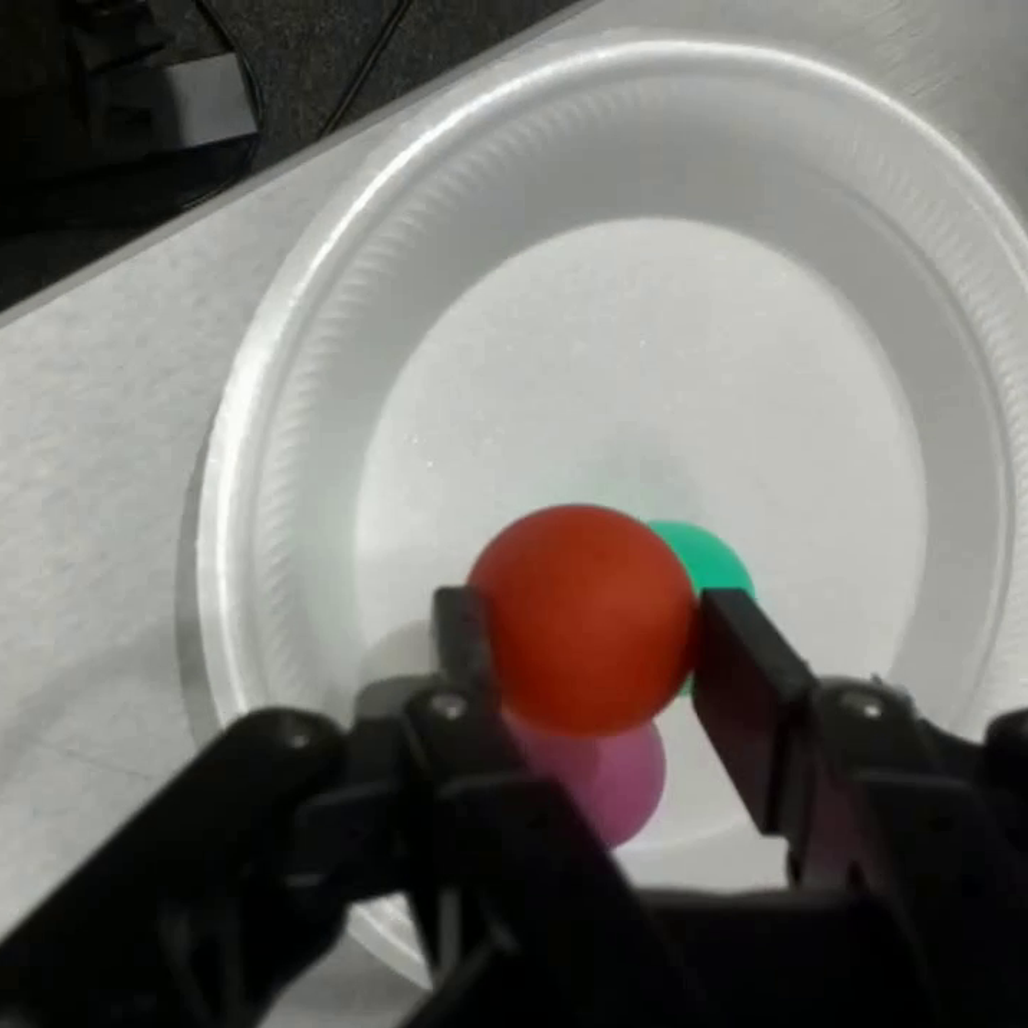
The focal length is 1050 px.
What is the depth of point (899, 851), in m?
0.093
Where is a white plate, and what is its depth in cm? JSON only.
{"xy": [664, 278], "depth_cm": 25.1}
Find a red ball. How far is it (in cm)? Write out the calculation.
Location: (581, 584)
Edges: (557, 507), (623, 729)
Size in the image = √((623 - 557)² + (729 - 507)²) = 232 px
Real size ≈ 3.7 cm
Distance = focal length × real size / size in the image = 1050 × 3.7 / 232 = 16.7 cm
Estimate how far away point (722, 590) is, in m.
0.163
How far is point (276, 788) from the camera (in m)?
0.110
